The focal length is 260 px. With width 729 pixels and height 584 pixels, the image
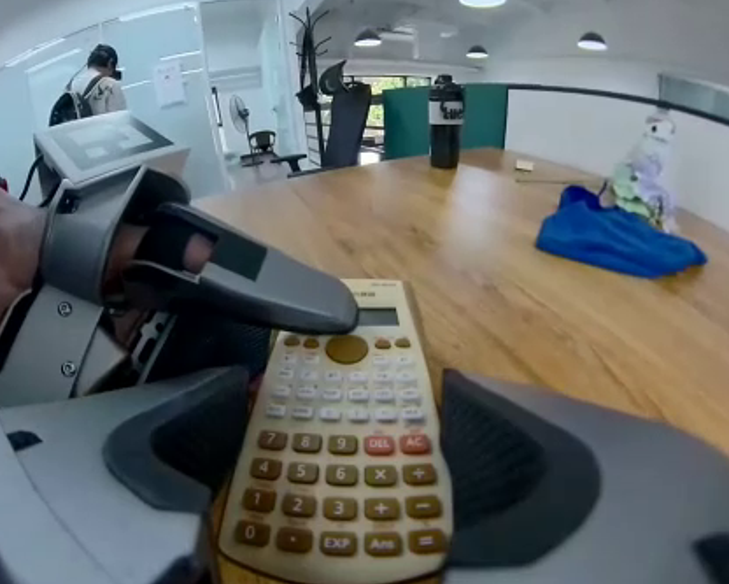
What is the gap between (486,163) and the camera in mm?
608

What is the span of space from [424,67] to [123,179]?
645.2cm

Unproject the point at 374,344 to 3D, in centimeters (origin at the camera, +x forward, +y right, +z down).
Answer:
(12.9, 0.5, 2.5)

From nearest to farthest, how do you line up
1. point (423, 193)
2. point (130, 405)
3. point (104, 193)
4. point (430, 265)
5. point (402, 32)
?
point (130, 405) < point (104, 193) < point (430, 265) < point (423, 193) < point (402, 32)

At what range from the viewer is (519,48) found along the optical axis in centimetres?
357.5

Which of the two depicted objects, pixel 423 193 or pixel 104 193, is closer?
pixel 104 193

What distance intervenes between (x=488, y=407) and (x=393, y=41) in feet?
20.17

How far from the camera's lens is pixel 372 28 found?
139.16 inches

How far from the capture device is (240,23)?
2.34 meters

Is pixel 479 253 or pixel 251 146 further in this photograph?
pixel 251 146

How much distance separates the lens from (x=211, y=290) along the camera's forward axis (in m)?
0.10

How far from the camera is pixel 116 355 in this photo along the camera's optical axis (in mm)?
76

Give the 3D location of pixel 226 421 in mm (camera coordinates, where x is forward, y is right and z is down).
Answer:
(78, -44, 44)

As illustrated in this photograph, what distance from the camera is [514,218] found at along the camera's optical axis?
0.35 metres

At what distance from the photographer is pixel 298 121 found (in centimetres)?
284.6

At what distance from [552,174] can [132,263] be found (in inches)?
29.78

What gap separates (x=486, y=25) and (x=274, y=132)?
4.97 meters
